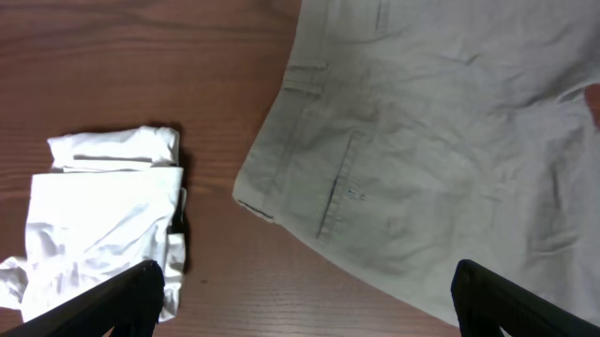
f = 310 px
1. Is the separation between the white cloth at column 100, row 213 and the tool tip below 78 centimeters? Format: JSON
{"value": true}
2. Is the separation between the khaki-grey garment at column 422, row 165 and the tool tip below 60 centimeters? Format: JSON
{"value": true}
